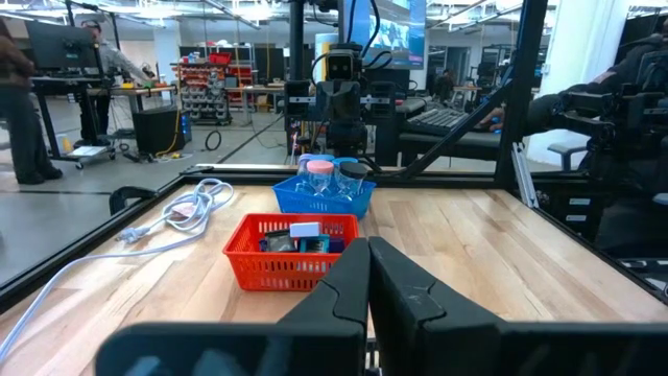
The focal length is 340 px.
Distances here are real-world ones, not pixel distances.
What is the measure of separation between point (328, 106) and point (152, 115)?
420.6cm

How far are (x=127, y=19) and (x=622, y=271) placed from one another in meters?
5.606

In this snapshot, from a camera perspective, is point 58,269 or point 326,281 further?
point 58,269

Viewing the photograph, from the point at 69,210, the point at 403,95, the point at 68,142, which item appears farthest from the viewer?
the point at 68,142

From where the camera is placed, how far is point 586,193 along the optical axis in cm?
75.9

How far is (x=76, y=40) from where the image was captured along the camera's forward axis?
3.330 m

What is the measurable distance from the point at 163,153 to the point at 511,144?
442.3 centimetres

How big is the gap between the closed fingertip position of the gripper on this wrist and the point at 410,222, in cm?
49.0

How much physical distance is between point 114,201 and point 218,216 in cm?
20.8

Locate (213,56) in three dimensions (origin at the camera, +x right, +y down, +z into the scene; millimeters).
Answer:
(-1735, -1884, 4723)

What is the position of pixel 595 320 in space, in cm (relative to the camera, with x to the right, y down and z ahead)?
(27.5, 13.7, 35.5)

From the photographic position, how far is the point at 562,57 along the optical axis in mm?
3276

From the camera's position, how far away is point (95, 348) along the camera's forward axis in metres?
0.313

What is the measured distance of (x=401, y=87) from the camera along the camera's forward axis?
132.9 cm

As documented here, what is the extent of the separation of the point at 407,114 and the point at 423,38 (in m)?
0.620

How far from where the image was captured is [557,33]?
326.8 centimetres

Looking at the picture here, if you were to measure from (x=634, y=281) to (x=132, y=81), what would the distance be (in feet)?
16.340

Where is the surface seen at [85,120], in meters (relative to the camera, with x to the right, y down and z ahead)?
(-2.907, -0.813, 3.859)

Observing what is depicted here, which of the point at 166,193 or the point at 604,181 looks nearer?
the point at 166,193

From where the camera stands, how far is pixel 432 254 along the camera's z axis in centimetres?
48.4

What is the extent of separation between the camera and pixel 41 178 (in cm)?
327.6

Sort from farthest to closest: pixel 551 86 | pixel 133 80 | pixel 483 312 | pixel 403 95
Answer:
pixel 133 80 → pixel 551 86 → pixel 403 95 → pixel 483 312

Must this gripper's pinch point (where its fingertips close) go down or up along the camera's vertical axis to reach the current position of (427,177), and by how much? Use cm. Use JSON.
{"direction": "up", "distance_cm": 5.2}

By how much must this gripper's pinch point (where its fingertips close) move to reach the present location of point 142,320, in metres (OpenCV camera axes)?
(-0.212, 0.115, 0.239)

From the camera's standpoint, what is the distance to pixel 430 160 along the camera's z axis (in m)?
0.762

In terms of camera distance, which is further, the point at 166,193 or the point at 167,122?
the point at 167,122

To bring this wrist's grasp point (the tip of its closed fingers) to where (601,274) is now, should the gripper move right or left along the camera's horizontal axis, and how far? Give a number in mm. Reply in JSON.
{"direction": "right", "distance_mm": 336}
